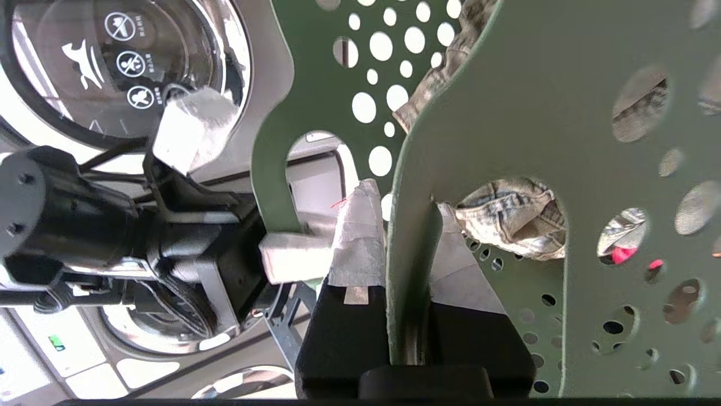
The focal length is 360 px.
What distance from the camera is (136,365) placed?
52.51 inches
